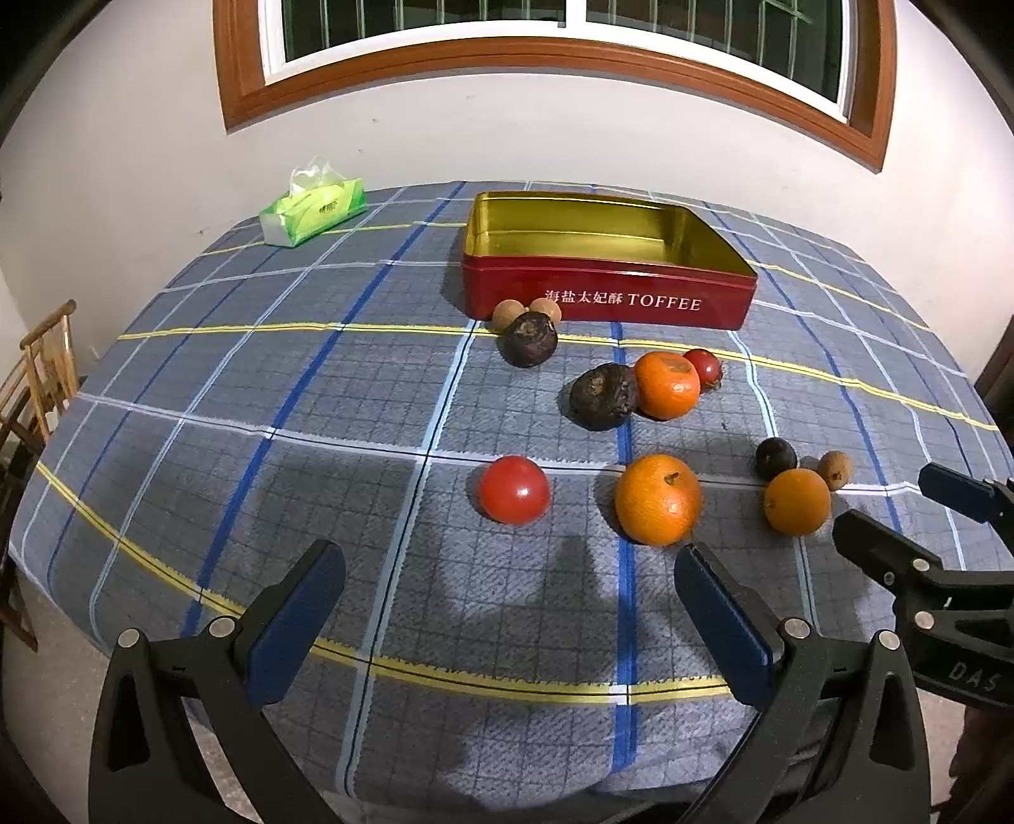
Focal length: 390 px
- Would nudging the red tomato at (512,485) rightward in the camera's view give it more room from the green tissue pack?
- yes
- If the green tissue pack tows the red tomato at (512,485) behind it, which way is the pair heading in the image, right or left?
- left
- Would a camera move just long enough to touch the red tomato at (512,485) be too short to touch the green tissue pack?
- yes
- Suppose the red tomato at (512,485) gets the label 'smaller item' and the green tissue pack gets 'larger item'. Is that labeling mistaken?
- no
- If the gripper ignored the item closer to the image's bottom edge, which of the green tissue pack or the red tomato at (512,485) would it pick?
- the green tissue pack
